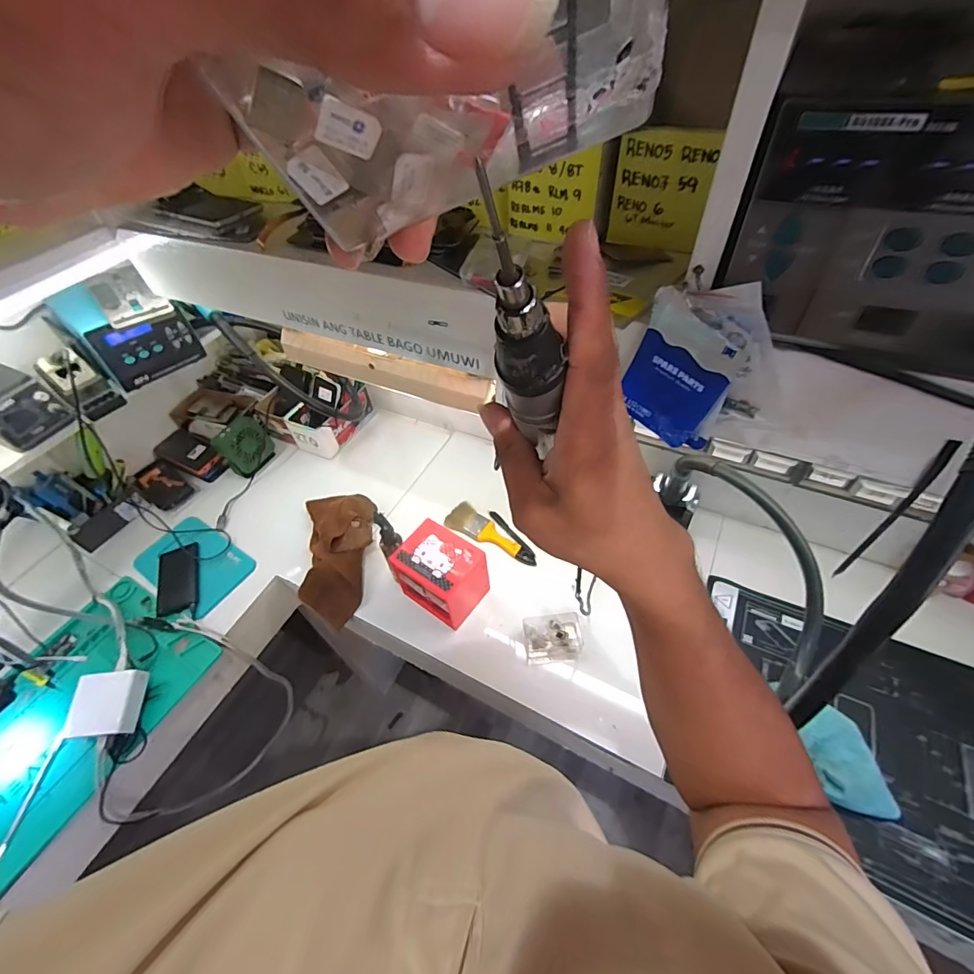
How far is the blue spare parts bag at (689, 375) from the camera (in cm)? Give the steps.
Edges: (699, 290), (699, 449)
Actual size parallel to the image plane ≈ 12.0 cm
Size in pixels = 449 − 290 = 159 px
Focal length ≈ 450 px
Distance = focal length × actual size / size in pixels = 450 × 12.0 / 159 = 34.0 cm
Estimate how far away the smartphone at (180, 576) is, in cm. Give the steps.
Edges: (178, 548), (177, 614)
Actual size parallel to the image plane ≈ 12.5 cm
Size in pixels = √((178 − 177)² + (614 − 548)²) = 66 px
Distance = focal length × actual size / size in pixels = 450 × 12.5 / 66 = 85.2 cm
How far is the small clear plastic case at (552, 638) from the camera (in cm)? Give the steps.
Edges: (524, 638), (582, 638)
Actual size parallel to the image plane ≈ 9.6 cm
Size in pixels = 582 − 524 = 58 px
Distance = focal length × actual size / size in pixels = 450 × 9.6 / 58 = 74.5 cm
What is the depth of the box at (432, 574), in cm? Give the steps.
Edges: (402, 540), (480, 601)
Actual size parallel to the image plane ≈ 16.7 cm
Size in pixels = √((480 − 402)² + (601 − 540)²) = 99 px
Distance = focal length × actual size / size in pixels = 450 × 16.7 / 99 = 75.9 cm
